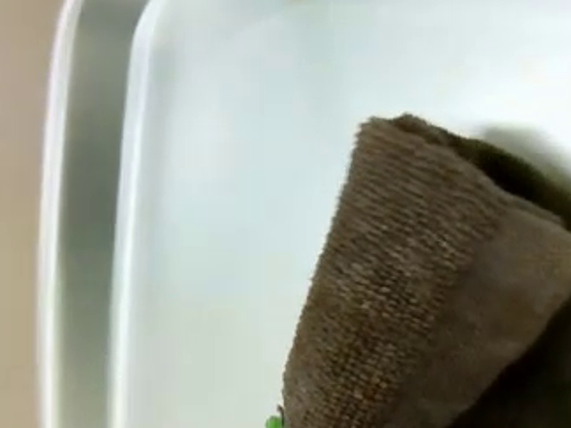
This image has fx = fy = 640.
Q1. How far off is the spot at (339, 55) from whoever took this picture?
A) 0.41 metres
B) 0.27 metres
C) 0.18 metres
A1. C)

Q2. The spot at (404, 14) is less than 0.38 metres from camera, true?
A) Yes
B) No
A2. A)

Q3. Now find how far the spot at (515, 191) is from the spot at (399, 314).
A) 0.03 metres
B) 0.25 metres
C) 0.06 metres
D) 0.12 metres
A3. C)

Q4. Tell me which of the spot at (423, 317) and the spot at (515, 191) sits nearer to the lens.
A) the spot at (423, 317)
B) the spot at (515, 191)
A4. A)

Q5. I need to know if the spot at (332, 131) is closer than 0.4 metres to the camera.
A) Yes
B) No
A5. A)

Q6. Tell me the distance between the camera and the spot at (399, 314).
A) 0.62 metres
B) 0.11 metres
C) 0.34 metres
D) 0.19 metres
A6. B)

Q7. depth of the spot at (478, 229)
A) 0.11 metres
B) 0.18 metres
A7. A)

